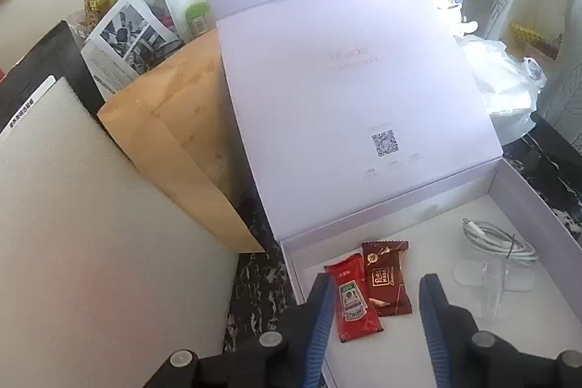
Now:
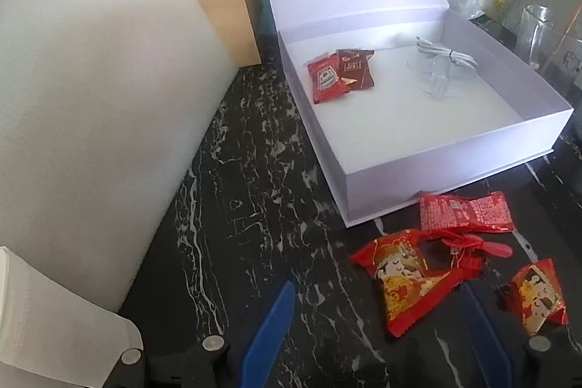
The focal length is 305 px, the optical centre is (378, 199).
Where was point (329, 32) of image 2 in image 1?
[347, 229]
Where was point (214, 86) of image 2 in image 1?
[214, 305]
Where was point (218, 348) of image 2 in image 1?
on the gripper
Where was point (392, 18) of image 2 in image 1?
[430, 191]
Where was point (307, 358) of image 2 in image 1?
out of view
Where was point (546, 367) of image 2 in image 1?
on the gripper
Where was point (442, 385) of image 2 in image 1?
out of view
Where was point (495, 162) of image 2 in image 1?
out of view
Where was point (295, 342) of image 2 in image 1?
out of view
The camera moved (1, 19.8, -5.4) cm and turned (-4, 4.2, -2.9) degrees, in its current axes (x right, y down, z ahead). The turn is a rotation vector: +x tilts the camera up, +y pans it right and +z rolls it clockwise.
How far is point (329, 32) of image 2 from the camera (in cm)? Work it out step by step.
Match in image 1: (347, 229)
Lens distortion: too large to triangulate
Depth by eye ≈ 31.3 cm
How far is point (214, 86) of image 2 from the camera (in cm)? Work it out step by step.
Match in image 1: (214, 305)
Lens distortion: too large to triangulate
Depth by eye ≈ 28.6 cm
